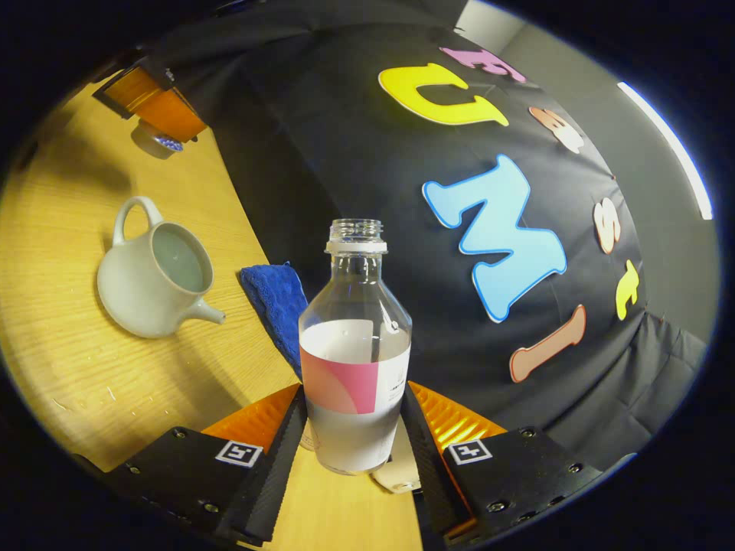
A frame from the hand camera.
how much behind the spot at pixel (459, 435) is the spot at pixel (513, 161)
Approx. 397mm
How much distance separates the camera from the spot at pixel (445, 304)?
Approx. 484mm
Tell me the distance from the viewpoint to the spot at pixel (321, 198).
Approx. 463mm
